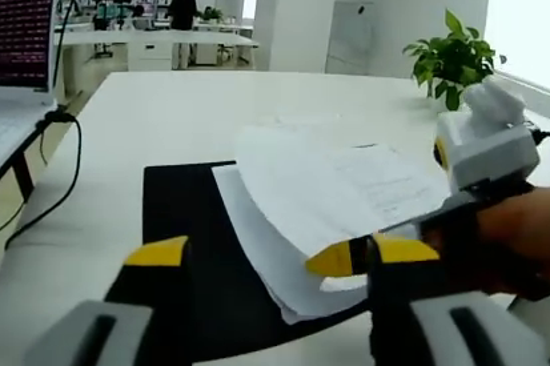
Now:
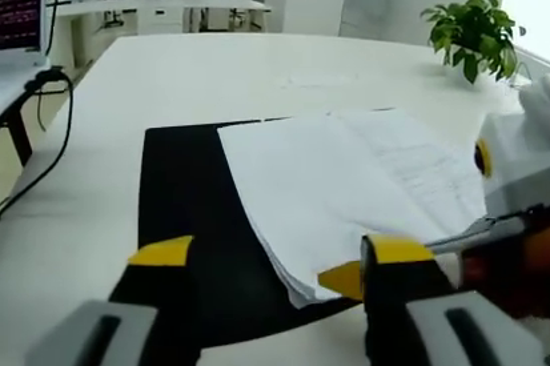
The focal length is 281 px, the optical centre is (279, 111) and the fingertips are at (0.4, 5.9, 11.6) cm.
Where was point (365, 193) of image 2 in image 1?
[349, 223]
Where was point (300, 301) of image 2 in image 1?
[292, 318]
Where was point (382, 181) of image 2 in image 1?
[364, 213]
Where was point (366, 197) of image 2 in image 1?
[350, 227]
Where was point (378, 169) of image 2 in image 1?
[361, 203]
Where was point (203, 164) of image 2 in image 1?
[198, 199]
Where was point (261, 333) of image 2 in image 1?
[255, 347]
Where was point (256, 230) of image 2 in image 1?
[250, 259]
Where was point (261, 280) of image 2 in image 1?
[256, 303]
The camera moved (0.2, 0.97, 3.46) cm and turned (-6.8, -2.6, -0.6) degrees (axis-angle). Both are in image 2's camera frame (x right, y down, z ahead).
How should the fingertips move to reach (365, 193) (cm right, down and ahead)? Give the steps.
In image 1: (349, 223)
Lens distortion: small
With the camera's turn undone = (349, 223) rotated by (6.8, 2.6, 0.6) degrees = (359, 188)
Disparity in x = 359 - 365 = -6 px, too small to triangulate
Depth ~ 30.4 cm
Right of the camera ~ 9.9 cm
Down from the camera ~ 9.5 cm
Offset = (right, down, depth) - fingertips = (9.9, 9.5, 30.4) - (0.4, 5.9, 11.6) = (9.5, 3.6, 18.8) cm
Is that point where the fingertips would close? no
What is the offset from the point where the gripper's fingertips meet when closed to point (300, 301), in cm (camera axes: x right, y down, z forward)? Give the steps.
In image 1: (292, 318)
Lens distortion: too large to triangulate
Depth ~ 18.5 cm
Right of the camera ~ 1.6 cm
Down from the camera ~ 15.1 cm
Offset = (right, down, depth) - fingertips = (1.6, 15.1, 18.5) - (0.4, 5.9, 11.6) = (1.2, 9.2, 6.9) cm
Is that point where the fingertips would close? no
